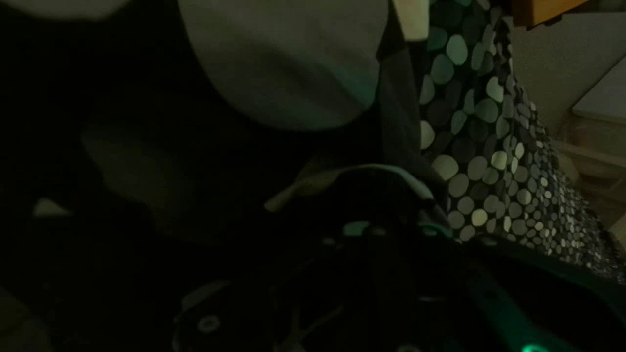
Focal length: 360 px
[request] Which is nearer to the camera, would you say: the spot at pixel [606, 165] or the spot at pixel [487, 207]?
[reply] the spot at pixel [487, 207]
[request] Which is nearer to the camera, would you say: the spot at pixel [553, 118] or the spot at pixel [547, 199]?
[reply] the spot at pixel [547, 199]
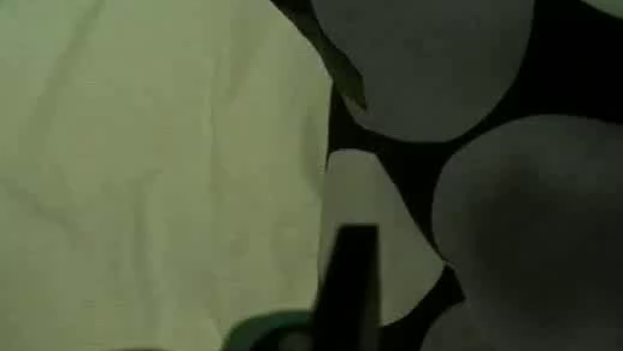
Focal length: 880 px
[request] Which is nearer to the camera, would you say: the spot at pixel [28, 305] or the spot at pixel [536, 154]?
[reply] the spot at pixel [536, 154]
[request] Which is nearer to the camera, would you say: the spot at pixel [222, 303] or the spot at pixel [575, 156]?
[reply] the spot at pixel [575, 156]
